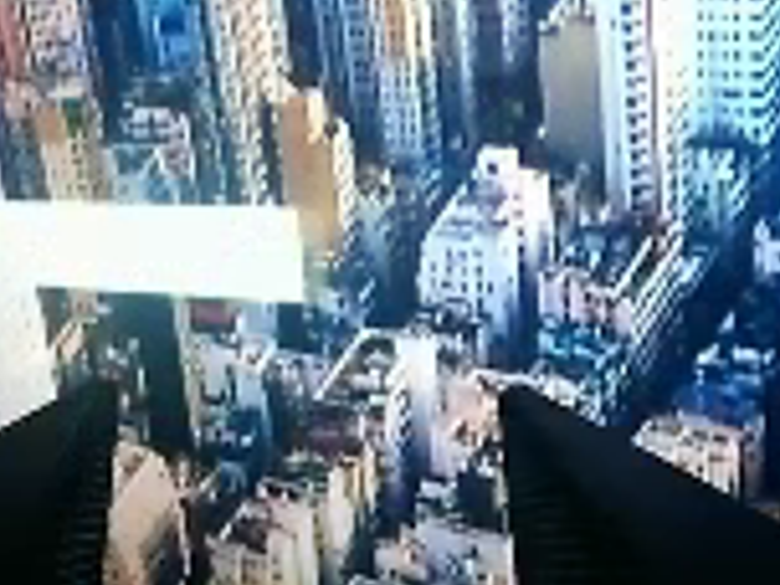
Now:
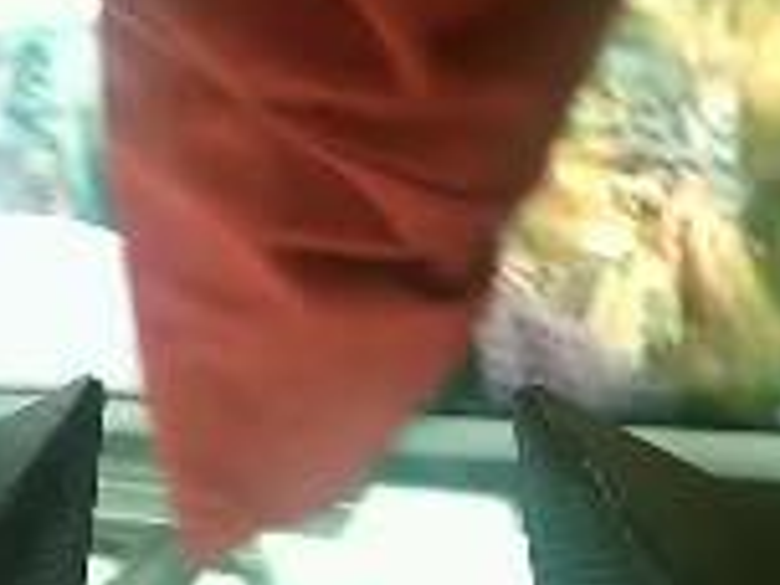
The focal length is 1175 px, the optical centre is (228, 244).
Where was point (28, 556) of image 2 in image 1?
on the gripper
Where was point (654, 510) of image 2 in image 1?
on the gripper
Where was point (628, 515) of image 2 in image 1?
on the gripper
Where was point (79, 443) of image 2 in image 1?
on the gripper
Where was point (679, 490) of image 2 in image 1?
on the gripper
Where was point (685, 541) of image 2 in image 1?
on the gripper
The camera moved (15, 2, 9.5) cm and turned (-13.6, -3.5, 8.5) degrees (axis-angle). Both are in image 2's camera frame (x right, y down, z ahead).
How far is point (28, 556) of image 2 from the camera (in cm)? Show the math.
Match in image 1: it moves with the camera, so can't triangulate
Depth by eye ~ 13.7 cm
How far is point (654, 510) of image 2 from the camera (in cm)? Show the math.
Match in image 1: it moves with the camera, so can't triangulate
Depth by eye ~ 12.5 cm
